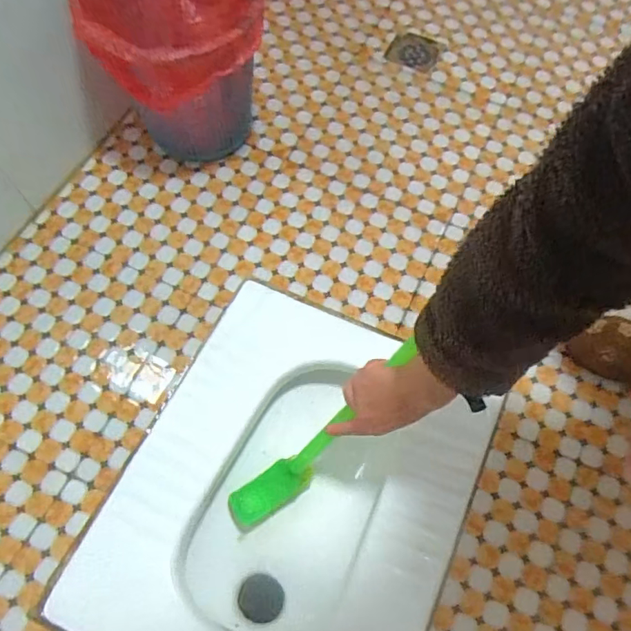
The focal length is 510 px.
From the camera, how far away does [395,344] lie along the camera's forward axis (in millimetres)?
762

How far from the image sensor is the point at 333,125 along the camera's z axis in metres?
0.97

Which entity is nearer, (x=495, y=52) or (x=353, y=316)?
(x=353, y=316)

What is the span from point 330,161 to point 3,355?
0.60m

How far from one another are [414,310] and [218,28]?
1.840ft

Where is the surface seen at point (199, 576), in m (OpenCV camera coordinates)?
(-0.174, 0.397, 0.746)

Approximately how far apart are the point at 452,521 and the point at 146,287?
1.882 ft

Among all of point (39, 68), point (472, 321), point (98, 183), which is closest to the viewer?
point (472, 321)

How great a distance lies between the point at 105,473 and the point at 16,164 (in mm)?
517

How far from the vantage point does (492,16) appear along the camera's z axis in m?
1.09

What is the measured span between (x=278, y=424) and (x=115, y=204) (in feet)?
1.50

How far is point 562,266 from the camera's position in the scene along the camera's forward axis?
33.5cm

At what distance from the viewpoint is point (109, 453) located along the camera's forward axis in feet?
2.30

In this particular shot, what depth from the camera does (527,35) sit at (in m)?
1.06

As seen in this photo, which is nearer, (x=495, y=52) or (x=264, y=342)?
(x=264, y=342)

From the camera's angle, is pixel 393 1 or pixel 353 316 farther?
pixel 393 1

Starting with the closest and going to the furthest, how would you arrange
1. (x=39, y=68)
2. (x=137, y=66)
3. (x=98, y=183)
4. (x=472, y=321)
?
1. (x=472, y=321)
2. (x=137, y=66)
3. (x=39, y=68)
4. (x=98, y=183)

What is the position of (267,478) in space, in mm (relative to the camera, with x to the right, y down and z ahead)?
(-68, 237, 721)

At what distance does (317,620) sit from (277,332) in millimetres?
404

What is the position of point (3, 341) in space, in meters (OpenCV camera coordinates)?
(-0.455, 0.043, 0.788)

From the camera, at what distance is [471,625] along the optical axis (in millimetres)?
575

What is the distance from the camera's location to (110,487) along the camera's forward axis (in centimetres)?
68.2

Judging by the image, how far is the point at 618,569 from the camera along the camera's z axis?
0.60m
